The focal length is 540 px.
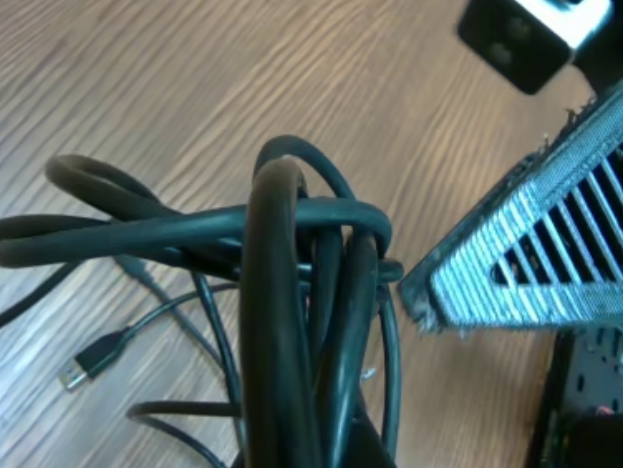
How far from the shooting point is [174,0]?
45.1 centimetres

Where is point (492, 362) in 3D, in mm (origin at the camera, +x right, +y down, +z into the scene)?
(153, 108, 453)

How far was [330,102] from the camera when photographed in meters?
0.481

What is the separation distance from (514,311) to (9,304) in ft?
1.000

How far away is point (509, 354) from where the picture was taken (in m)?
0.464

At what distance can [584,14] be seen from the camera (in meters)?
0.159

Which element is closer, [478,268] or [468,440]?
[478,268]

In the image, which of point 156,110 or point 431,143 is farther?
point 431,143

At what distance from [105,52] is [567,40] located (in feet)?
1.148

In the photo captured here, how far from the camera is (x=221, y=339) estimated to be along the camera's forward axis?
36.9 cm

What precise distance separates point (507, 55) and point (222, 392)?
0.273 meters

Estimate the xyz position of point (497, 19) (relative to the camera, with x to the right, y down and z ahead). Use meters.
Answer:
(0.062, -0.071, 0.175)

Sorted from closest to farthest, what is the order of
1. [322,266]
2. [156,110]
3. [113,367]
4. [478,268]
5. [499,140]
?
[322,266] → [478,268] → [113,367] → [156,110] → [499,140]

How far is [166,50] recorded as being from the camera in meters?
0.431

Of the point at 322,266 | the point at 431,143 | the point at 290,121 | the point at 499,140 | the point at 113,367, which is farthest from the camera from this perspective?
the point at 499,140

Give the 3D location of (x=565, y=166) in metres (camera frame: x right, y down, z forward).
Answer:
(0.060, -0.016, 0.125)

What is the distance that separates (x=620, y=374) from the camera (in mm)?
477

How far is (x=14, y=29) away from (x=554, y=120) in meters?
0.540

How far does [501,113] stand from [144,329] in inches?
16.78

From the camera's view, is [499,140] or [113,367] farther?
[499,140]

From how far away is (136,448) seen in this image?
32.8cm

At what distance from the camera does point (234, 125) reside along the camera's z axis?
433mm

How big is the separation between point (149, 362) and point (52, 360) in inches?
2.22
